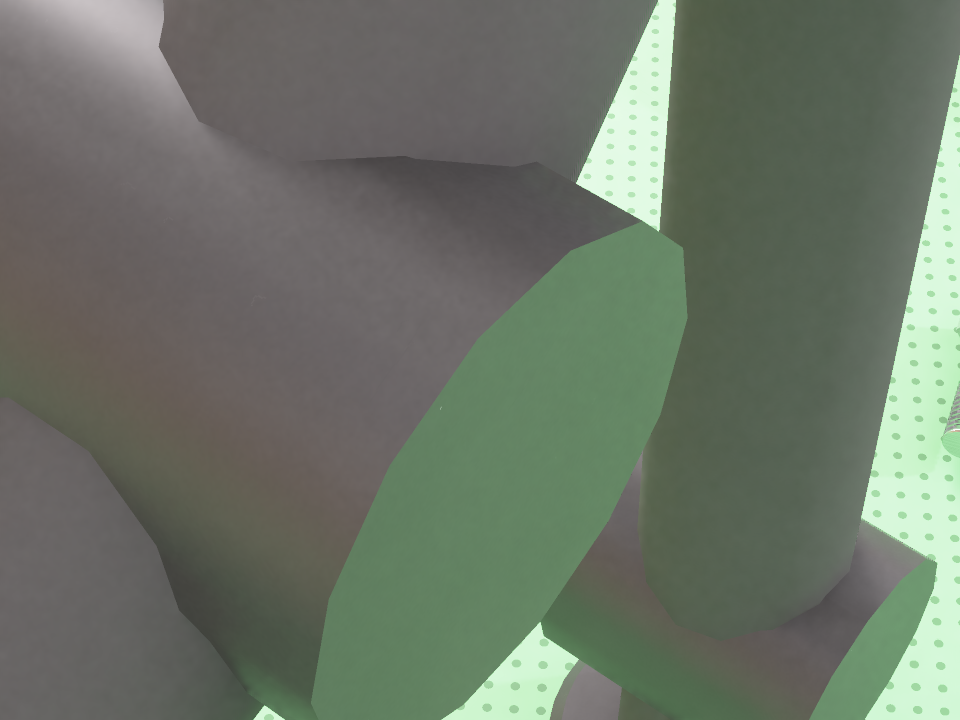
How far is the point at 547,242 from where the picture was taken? Roughly 26 cm
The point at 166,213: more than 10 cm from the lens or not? Yep
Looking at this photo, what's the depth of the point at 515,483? Roughly 29 cm
